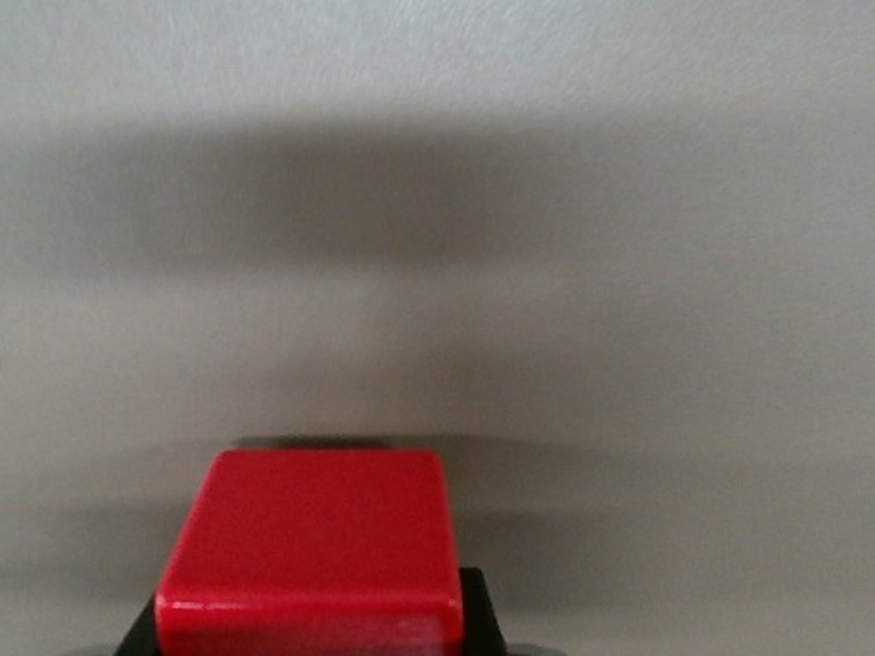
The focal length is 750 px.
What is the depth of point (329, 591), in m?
0.12
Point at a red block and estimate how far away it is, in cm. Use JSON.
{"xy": [309, 601], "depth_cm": 12.0}
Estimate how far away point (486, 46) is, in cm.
14.4
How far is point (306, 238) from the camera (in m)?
0.16
